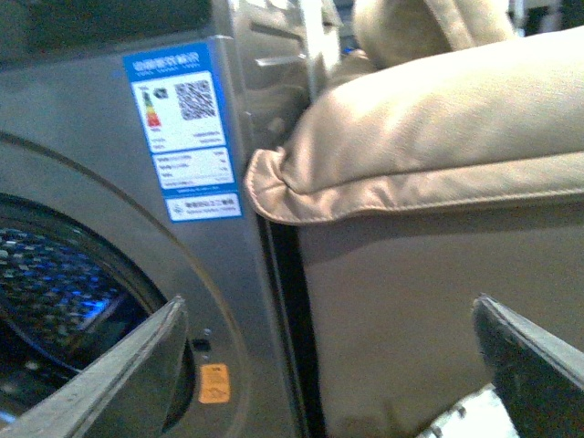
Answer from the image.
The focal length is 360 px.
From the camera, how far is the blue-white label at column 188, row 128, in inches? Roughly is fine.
around 11in
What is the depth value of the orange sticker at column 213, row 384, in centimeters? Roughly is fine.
around 40cm
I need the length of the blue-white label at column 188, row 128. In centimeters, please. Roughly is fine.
around 13cm
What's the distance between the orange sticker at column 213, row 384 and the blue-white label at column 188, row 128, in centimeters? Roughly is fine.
around 28cm
